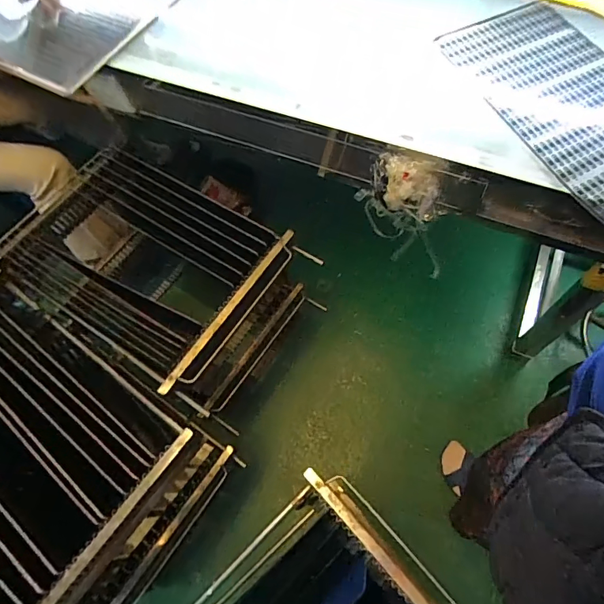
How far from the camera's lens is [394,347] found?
133.6 cm

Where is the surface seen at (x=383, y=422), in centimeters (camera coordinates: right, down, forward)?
(25.7, 36.2, 129.2)

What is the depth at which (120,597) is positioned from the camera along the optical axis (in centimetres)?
96.1

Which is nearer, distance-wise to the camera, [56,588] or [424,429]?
[56,588]

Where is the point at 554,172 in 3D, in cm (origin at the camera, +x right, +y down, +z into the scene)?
(38.9, -20.0, 59.9)

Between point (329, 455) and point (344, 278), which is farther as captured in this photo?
point (344, 278)

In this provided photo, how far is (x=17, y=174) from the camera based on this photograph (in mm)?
1234

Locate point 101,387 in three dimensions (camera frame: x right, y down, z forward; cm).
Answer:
(-48.7, 20.9, 115.3)

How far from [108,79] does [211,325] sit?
532mm

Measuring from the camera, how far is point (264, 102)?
73.8cm

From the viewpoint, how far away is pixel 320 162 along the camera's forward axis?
0.826m

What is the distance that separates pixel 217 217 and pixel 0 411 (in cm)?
53.4

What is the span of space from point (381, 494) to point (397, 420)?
0.211 m

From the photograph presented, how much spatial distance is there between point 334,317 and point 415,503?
57.6cm

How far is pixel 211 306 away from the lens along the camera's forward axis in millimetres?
1575

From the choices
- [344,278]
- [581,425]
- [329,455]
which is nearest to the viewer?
[581,425]

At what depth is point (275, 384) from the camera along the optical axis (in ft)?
4.353

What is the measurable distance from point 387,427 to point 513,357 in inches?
17.66

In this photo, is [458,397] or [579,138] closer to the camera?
[579,138]

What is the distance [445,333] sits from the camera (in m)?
1.309

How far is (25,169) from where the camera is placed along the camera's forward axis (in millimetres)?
1232

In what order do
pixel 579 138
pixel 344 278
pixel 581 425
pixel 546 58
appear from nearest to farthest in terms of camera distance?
pixel 581 425 → pixel 579 138 → pixel 546 58 → pixel 344 278

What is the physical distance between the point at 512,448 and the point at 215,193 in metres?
1.257
